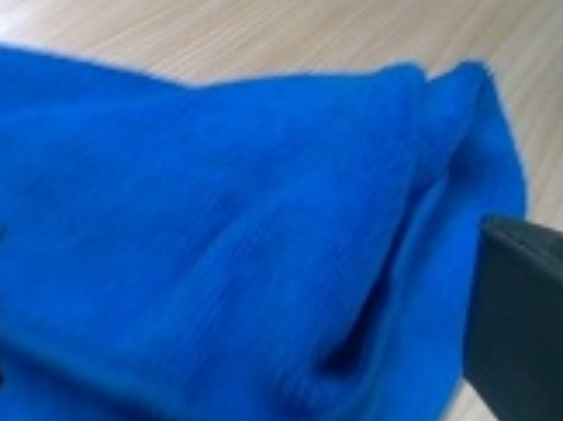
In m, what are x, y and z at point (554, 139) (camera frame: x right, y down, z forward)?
(0.086, -0.023, 0.261)

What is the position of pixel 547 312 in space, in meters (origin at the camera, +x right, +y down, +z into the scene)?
(0.029, 0.011, 0.090)

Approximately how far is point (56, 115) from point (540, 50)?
0.598 feet

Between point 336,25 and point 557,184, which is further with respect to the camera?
point 336,25

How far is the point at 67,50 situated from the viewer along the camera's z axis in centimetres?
25.7

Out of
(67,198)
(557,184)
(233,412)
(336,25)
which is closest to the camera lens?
(233,412)

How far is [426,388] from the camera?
7.15 inches

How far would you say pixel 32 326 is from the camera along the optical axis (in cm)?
16.2

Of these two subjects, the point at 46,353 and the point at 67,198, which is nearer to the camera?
the point at 46,353

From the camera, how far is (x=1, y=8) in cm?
26.9

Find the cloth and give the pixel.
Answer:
(198, 260)

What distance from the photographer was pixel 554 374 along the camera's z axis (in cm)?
8.8

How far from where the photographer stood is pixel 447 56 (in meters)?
0.284

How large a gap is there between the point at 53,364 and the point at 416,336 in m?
0.086

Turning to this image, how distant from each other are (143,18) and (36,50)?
55 millimetres

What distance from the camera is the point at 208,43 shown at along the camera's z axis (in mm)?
271

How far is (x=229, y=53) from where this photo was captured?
0.268m

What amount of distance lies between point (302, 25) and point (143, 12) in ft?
0.195
